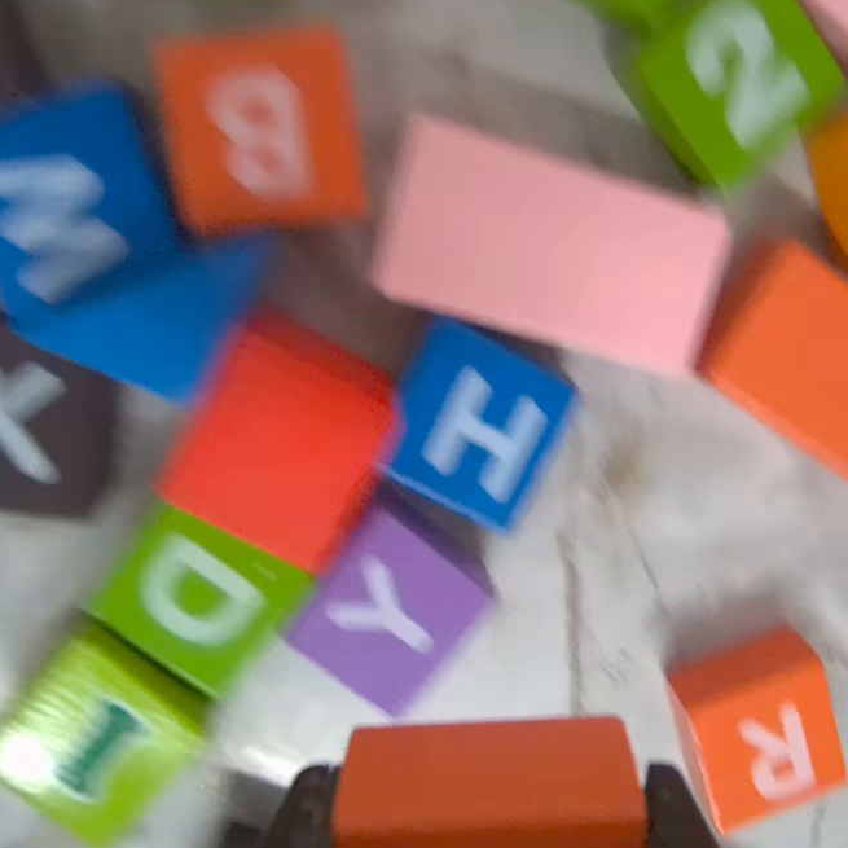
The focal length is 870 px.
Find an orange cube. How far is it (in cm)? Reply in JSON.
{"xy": [262, 133], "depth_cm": 14.7}
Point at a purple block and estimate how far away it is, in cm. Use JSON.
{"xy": [400, 602], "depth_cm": 16.2}
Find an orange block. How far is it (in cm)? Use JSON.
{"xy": [486, 818], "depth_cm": 7.7}
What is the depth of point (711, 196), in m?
0.174
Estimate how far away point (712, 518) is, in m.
0.186
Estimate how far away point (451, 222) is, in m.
0.152
